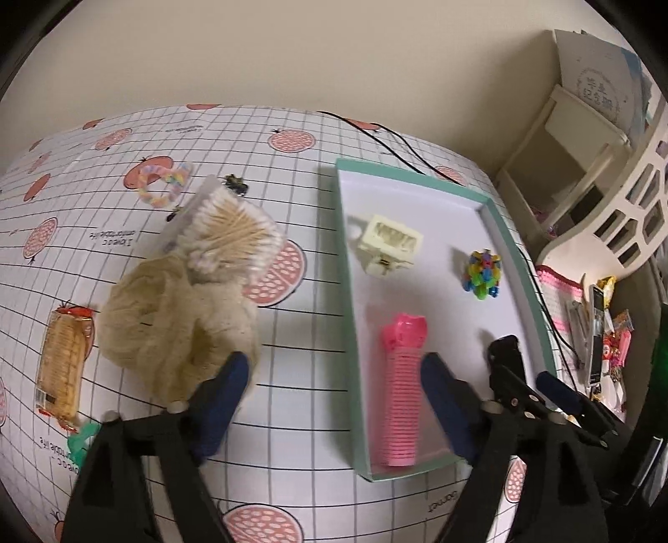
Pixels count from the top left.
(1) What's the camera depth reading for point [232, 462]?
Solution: 129 millimetres
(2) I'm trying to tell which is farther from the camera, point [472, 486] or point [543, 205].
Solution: point [543, 205]
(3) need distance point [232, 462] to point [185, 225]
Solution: 163 millimetres
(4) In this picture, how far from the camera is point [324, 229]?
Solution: 240 millimetres
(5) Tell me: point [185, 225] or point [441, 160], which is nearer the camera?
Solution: point [185, 225]
